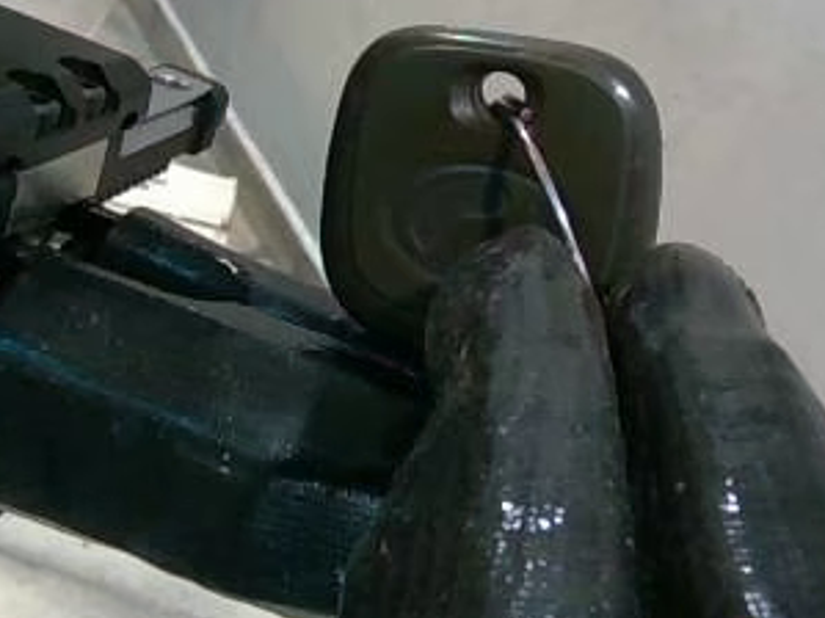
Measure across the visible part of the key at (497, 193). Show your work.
Physical size ≈ 3.5 cm
Endpoints: (326, 179), (659, 207)
Apparent size = sqrt((659 - 326)^2 + (207 - 179)^2) = 334 px
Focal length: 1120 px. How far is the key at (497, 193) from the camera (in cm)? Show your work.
Depth = focal length * physical size / apparent size = 1120 * 3.5 / 334 = 11.7 cm
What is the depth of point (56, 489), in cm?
11.2
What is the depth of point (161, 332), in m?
0.12
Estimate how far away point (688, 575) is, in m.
0.06
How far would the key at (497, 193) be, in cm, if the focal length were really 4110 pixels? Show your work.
Depth = focal length * physical size / apparent size = 4110 * 3.5 / 334 = 43.1 cm
